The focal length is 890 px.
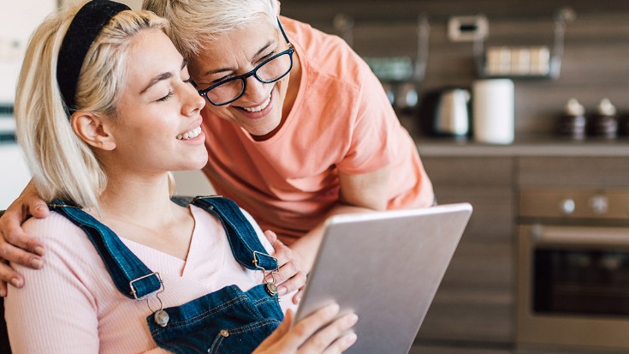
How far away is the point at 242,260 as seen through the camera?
1311 mm

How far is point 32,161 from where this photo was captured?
121 centimetres

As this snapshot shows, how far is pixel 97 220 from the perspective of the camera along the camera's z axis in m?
1.17

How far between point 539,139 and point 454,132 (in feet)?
1.20

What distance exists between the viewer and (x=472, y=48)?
4.20 m

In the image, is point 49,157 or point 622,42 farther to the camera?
point 622,42

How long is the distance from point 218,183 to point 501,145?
6.22 feet

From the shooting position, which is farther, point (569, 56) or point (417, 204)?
point (569, 56)

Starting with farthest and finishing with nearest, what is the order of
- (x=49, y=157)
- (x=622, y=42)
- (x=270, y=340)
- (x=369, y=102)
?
1. (x=622, y=42)
2. (x=369, y=102)
3. (x=49, y=157)
4. (x=270, y=340)

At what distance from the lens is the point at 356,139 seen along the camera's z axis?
1756mm

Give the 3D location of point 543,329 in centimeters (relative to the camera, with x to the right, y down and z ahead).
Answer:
(92, 61, 363)

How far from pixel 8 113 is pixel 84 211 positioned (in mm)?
2567

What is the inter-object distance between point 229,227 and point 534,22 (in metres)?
3.11

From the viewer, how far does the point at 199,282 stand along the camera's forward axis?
1213mm

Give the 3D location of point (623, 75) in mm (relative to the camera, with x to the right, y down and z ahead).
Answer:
(1367, -448, 4098)

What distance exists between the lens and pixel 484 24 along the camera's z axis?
13.6 feet

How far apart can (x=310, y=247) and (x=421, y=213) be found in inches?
28.8

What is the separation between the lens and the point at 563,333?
3.60 metres

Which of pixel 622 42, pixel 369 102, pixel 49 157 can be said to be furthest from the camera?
pixel 622 42

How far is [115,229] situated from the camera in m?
1.24

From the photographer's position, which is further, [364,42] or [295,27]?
[364,42]

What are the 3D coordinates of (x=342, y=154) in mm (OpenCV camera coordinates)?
(55, -43, 1776)

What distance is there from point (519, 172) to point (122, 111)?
2.60 metres
